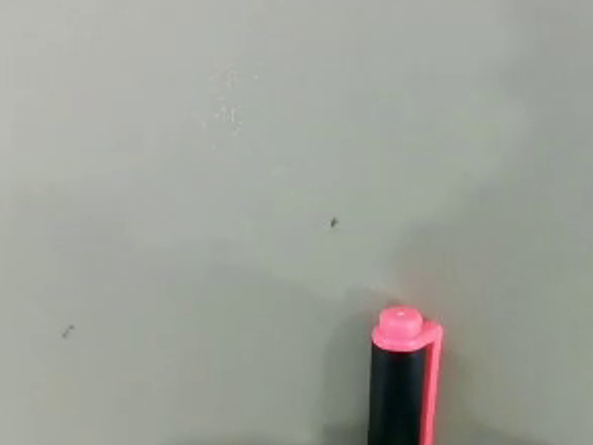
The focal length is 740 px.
> the depth at point column 407, row 35, in inches? No need to be exact. Just the number.
5
> Work out how far point column 248, row 88 is from the camera's viewpoint. Give it in inches. No need to be exact. Just the number.
5
> what depth is point column 92, row 66 at
Give it in inches. No need to be exact. Just the number.
5
> Determine the distance from point column 407, row 35 to point column 92, row 66. Give it in inches. No need to be exact. Just the number.
2
> How much is the distance from point column 533, row 149 to point column 248, row 88, in inches? No need to be exact. Just the number.
2
> Taking depth into account, what's the distance between point column 31, row 173 and point column 512, row 356, in inches? No need to be exact. Just the number.
4
